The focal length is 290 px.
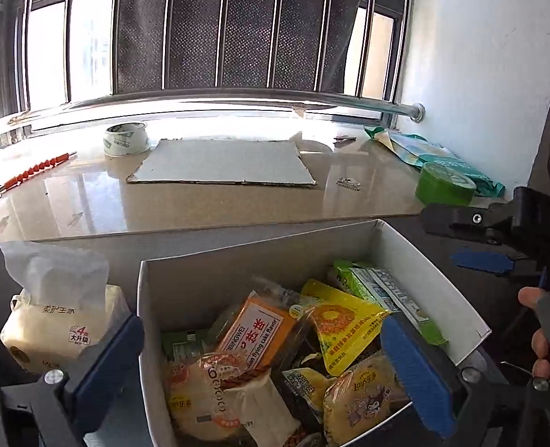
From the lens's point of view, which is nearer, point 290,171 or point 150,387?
point 150,387

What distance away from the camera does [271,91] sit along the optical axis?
0.662 m

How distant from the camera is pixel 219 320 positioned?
308 millimetres

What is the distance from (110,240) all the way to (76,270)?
6.3cm

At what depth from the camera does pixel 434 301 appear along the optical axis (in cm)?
27.0

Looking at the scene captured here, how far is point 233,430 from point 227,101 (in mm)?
665

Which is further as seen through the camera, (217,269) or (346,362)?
(217,269)

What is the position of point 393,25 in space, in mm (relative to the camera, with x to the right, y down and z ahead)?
(378, -626, 694)

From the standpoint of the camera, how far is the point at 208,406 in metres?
0.196

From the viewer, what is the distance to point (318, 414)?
0.656 ft

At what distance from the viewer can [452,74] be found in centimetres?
62.4

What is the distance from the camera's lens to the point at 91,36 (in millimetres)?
462

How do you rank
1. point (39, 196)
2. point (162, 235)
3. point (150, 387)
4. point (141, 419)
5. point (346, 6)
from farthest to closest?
point (346, 6) > point (39, 196) > point (162, 235) > point (141, 419) > point (150, 387)

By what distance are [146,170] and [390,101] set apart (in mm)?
786

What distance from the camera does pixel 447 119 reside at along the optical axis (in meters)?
0.685

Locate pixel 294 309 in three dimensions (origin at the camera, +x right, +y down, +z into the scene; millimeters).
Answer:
(18, 81, 264)

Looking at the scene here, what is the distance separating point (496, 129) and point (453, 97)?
0.571 feet
